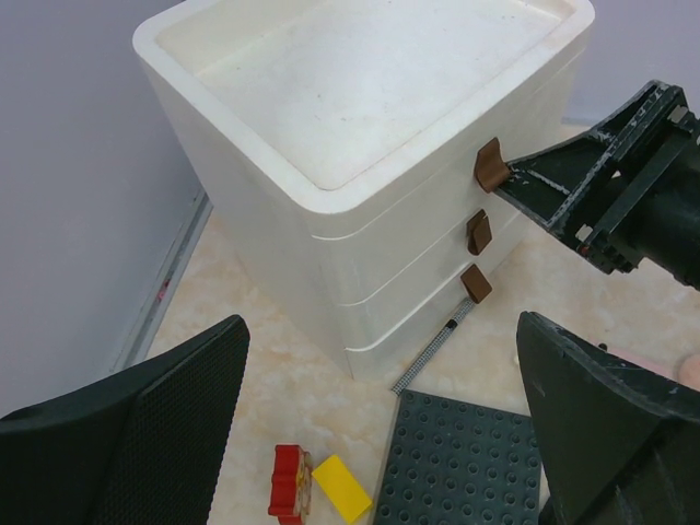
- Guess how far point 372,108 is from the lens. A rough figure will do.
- 30 cm
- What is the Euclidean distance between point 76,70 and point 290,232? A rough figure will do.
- 31 cm
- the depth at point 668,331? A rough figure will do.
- 44 cm
